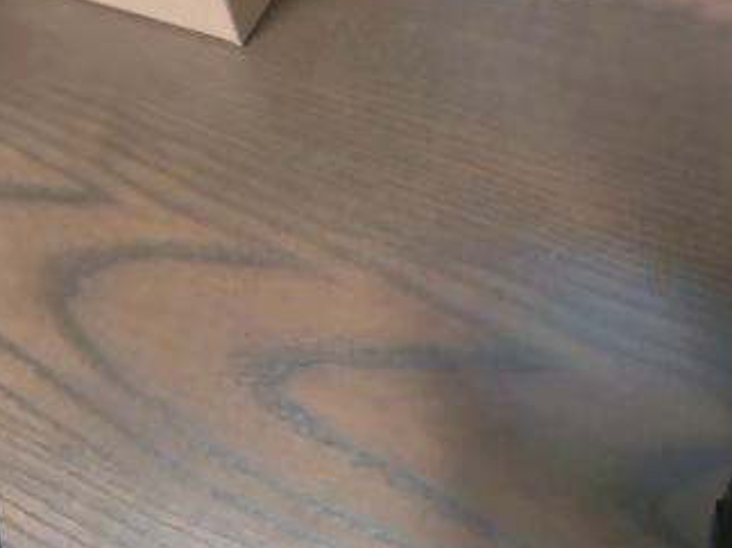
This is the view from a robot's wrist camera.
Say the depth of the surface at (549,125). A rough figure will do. 31 cm
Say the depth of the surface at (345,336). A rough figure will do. 28 cm
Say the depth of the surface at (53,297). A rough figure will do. 30 cm
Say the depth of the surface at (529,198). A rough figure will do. 30 cm
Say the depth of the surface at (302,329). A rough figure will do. 28 cm
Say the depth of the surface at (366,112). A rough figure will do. 32 cm
